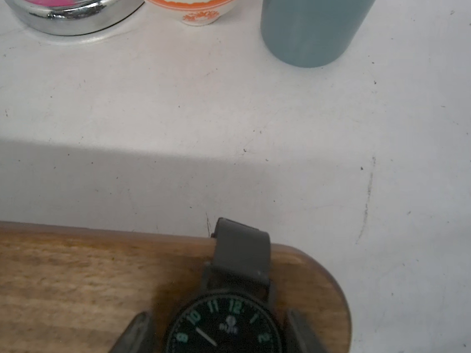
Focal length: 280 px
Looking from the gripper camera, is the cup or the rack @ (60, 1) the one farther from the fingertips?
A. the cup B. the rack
B.
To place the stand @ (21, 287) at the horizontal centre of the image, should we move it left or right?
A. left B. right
B.
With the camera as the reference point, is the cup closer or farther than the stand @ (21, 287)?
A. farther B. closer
A.
